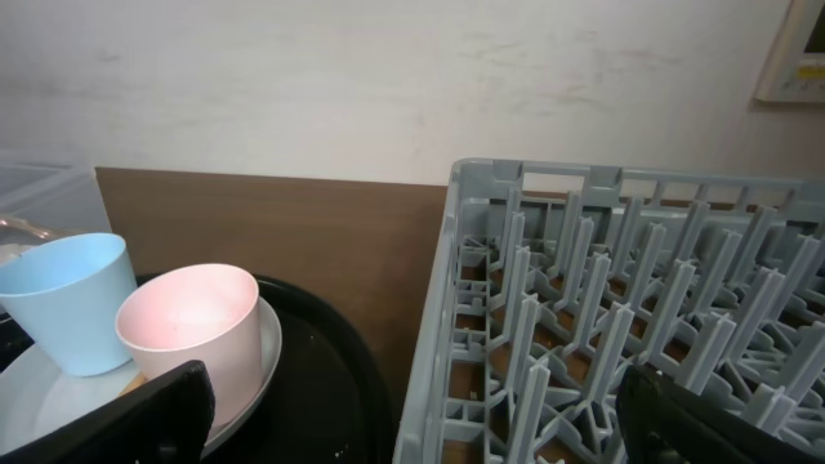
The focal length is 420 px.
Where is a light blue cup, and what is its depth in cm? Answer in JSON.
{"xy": [72, 321], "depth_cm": 26.6}
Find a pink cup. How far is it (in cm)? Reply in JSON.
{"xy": [187, 316], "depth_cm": 27.6}
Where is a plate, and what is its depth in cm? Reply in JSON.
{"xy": [47, 397], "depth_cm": 28.7}
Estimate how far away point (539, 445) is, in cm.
24.4
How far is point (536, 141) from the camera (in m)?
0.575
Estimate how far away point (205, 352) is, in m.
0.220
